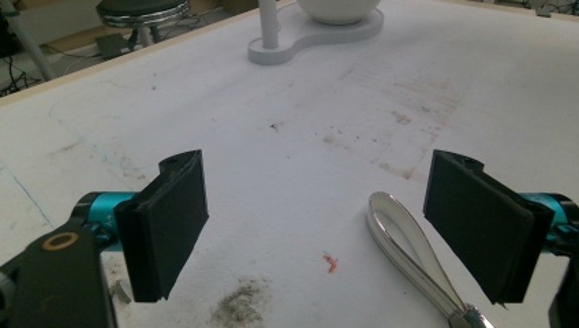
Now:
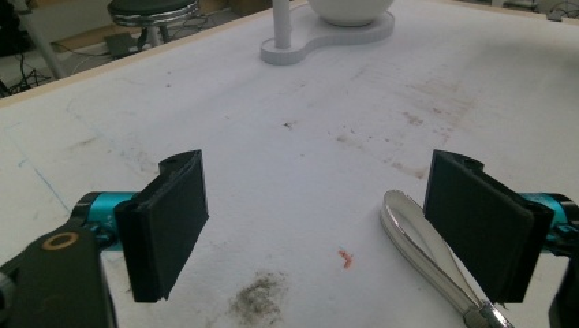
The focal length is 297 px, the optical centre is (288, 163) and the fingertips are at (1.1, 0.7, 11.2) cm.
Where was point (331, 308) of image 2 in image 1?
[314, 314]
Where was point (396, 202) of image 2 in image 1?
[382, 205]
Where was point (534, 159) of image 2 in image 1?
[523, 157]
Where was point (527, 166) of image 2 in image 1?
[516, 164]
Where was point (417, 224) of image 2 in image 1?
[403, 227]
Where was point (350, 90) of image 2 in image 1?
[338, 90]
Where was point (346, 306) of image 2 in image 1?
[329, 313]
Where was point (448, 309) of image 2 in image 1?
[433, 313]
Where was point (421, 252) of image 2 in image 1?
[406, 255]
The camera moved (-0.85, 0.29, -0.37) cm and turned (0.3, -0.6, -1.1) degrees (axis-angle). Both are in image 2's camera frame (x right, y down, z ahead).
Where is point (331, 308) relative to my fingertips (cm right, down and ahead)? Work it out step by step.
Same point in image 1: (314, 314)
Lens distortion: small
Without the rotation = (314, 314) rotated by (-0.3, 0.6, 1.1) degrees = (314, 317)
Shift in x = 314 - 331 = -17 px
Pixels from centre = 314 - 288 = 26 px
Depth = (focal length * move right - pixels from centre * move ahead) / shift = (297 * (-0.85) - 26 * (-0.37)) / (-17) = (-252.45 - (-9.62)) / (-17) = -242.83 / (-17) = 14.3 cm
Right of the camera = (x - centre x) * depth / focal length = (331 - 288) * 14.3 / 297 = 2.1 cm
Down from the camera = (y - centre y) * depth / focal length = (308 - 163) * 14.3 / 297 = 7.0 cm
Offset = (right, down, depth) - fingertips = (2.1, 7.0, 14.3) - (1.1, 0.7, 11.2) = (1.0, 6.3, 3.1) cm
Would the fingertips close on that exact spot? no
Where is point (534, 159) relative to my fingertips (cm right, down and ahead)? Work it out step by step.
Same point in image 1: (523, 157)
Lens distortion: small
Without the rotation = (523, 157) rotated by (-0.3, 0.6, 1.1) degrees = (528, 163)
Shift in x = 528 - 534 = -6 px, too small to triangulate
Depth by eye ~ 23.1 cm
Right of the camera ~ 19.4 cm
Down from the camera ~ -0.3 cm
Offset = (right, down, depth) - fingertips = (19.4, -0.3, 23.1) - (1.1, 0.7, 11.2) = (18.3, -1.0, 11.9) cm
Would the fingertips close on that exact spot? no
